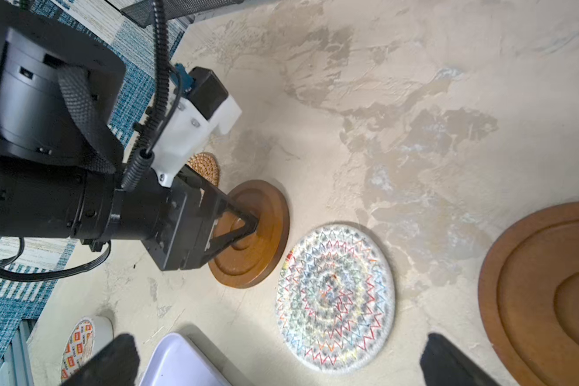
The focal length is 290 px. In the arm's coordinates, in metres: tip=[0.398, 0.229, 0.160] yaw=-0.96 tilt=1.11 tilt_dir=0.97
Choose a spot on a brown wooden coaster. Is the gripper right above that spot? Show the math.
Brown wooden coaster: pixel (245, 263)
Where the gripper would land: (407, 366)
Gap right in the image ≈ -0.140 m
Gap up in the image ≈ 0.086 m
Image right, in the arm's axes = (cos(yaw), sin(yaw)) = (cos(-0.96), sin(-0.96)) = (0.574, -0.819)
Image up, in the arm's axes = (-sin(yaw), cos(yaw)) = (0.819, 0.574)
Move = gap right · image right + gap up · image up = -0.140 · (0.574, -0.819) + 0.086 · (0.819, 0.574) = (-0.010, 0.164) m
Target = tip + move = (0.398, 0.229) + (-0.010, 0.164) = (0.388, 0.393) m
Distance to move = √((-0.010)² + 0.164²) = 0.164 m
Lined up (within 0.02 m)? 0.164 ≥ 0.02, so no
